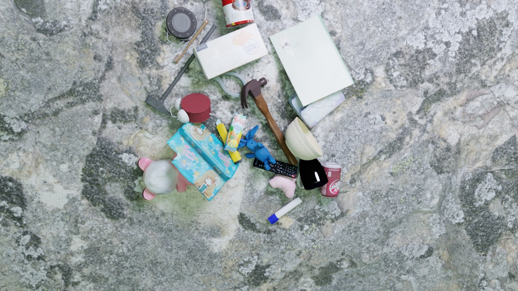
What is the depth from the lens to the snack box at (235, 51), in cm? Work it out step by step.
Edges: (199, 64), (261, 37)
Physical size parallel to the image plane ≈ 20.8 cm
Apparent size = √((261 − 199)² + (64 − 37)²) = 68 px
Focal length ≈ 370 px
Distance from the camera = focal length × physical size ÷ apparent size = 370 × 20.8 ÷ 68 = 113.2 cm
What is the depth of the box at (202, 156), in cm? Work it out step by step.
Edges: (176, 132), (225, 181)
Physical size parallel to the image plane ≈ 21.9 cm
Apparent size = √((225 − 176)² + (181 − 132)²) = 69 px
Distance from the camera = focal length × physical size ÷ apparent size = 370 × 21.9 ÷ 69 = 117.4 cm
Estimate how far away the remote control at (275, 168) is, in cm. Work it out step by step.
Edges: (253, 160), (297, 173)
Physical size parallel to the image plane ≈ 15.2 cm
Apparent size = √((297 − 253)² + (173 − 160)²) = 46 px
Distance from the camera = focal length × physical size ÷ apparent size = 370 × 15.2 ÷ 46 = 122.3 cm
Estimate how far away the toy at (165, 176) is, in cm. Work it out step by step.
Edges: (144, 184), (193, 184)
Physical size parallel to the image plane ≈ 15.6 cm
Apparent size = 193 − 144 = 49 px
Distance from the camera = focal length × physical size ÷ apparent size = 370 × 15.6 ÷ 49 = 117.8 cm
